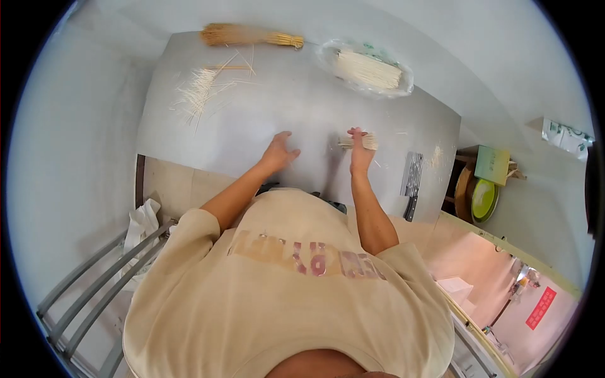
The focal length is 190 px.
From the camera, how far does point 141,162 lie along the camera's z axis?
3.960 feet

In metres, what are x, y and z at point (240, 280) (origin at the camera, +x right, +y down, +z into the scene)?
(-0.075, 0.106, 0.203)

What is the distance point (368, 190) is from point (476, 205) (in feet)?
4.55

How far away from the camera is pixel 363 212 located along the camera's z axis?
481 mm

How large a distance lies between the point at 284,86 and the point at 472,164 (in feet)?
4.80

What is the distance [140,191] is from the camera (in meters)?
1.25

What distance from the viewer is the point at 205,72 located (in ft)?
1.88

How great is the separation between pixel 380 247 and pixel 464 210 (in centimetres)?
131.1

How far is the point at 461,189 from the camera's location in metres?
1.08

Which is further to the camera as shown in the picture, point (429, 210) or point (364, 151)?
point (429, 210)

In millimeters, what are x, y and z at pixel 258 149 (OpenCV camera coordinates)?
(-169, -152, 704)

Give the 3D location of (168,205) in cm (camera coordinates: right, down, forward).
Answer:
(-113.7, 13.0, 133.8)

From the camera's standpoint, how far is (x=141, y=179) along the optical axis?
1.25 m

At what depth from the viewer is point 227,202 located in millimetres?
393

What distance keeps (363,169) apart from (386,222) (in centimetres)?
15.9

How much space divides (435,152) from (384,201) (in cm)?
71.5

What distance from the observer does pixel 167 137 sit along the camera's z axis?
0.62 meters

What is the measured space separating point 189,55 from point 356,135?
2.356 feet

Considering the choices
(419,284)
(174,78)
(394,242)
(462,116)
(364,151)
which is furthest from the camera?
(462,116)

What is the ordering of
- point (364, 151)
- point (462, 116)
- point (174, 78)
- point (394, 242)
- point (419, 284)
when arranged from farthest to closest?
point (462, 116) > point (174, 78) > point (364, 151) > point (394, 242) > point (419, 284)

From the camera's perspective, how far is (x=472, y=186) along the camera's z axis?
1.08m

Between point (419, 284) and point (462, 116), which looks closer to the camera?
point (419, 284)

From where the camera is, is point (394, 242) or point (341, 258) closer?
point (341, 258)
